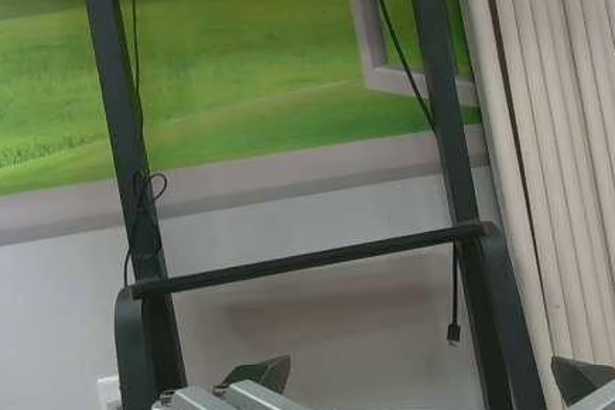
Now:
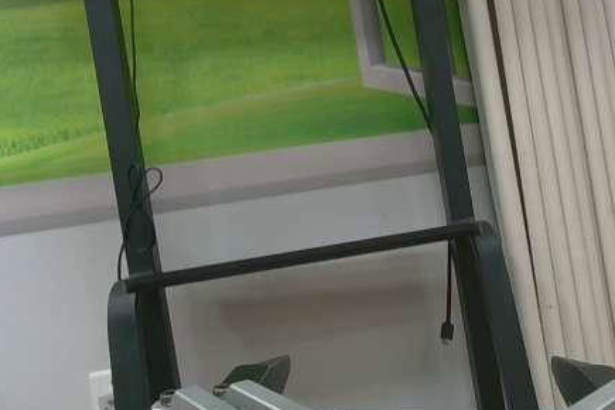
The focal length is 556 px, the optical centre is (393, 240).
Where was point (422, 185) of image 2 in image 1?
[426, 187]
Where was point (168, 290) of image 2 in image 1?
[175, 296]
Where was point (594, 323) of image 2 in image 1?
[601, 322]
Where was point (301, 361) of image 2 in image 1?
[303, 361]
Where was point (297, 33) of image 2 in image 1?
[299, 36]
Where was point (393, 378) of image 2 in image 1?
[400, 380]
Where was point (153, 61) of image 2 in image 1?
[156, 67]
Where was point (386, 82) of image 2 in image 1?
[389, 84]
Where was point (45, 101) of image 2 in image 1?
[50, 108]
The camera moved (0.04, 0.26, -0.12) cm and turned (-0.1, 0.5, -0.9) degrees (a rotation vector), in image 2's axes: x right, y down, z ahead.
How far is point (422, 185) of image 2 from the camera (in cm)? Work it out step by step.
In image 1: (426, 187)
Lens distortion: small
Corrected for the turn = (426, 187) rotated by (0.1, -0.5, 0.9) degrees = (422, 187)
Disparity in y = 187 - 185 = 2 px, too small to triangulate
Estimated depth ~ 107.3 cm
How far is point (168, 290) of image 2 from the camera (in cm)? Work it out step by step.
In image 1: (175, 296)
Lens distortion: small
Corrected for the turn = (175, 296) rotated by (0.1, -0.5, 0.9) degrees = (169, 292)
Disparity in y = 292 - 290 = 2 px, too small to triangulate
Estimated depth ~ 98.1 cm
